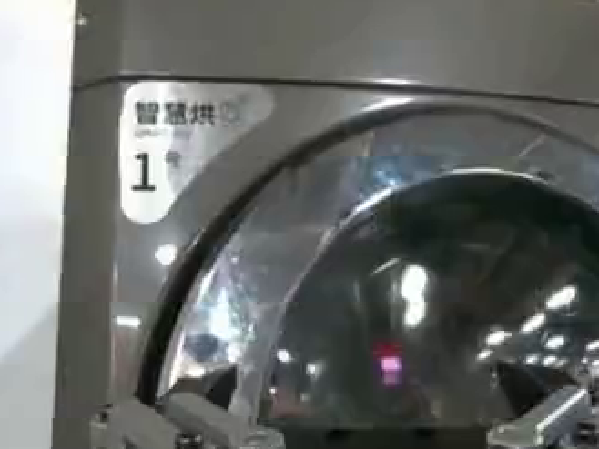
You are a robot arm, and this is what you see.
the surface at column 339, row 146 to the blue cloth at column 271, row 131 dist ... Not visible.
door (x, y) ... column 452, row 295
